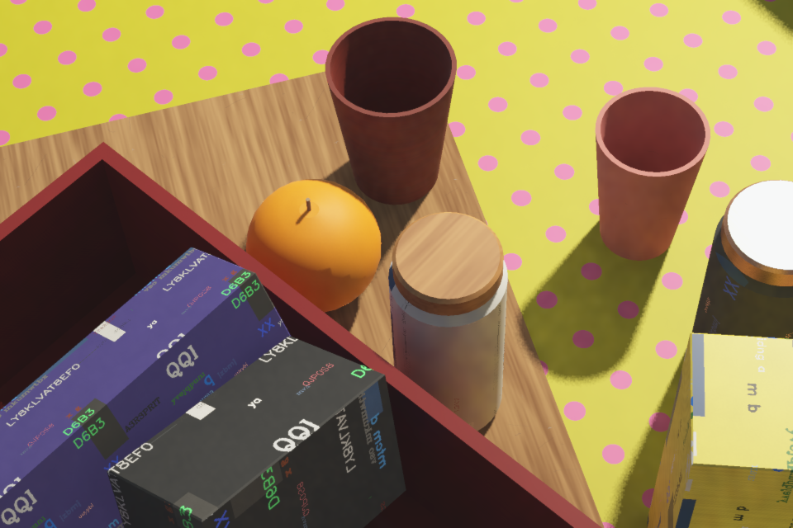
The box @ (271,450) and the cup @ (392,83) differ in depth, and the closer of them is the box.
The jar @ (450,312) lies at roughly 83.3 centimeters from the camera.
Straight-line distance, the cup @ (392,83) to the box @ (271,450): 36.2 centimeters.
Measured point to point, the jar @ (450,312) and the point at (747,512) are 18.3 centimeters apart.
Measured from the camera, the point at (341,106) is 96.6 centimeters away.
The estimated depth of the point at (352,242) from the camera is 95.0 centimeters.
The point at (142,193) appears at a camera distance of 91.0 centimeters.
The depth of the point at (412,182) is 102.4 centimeters.
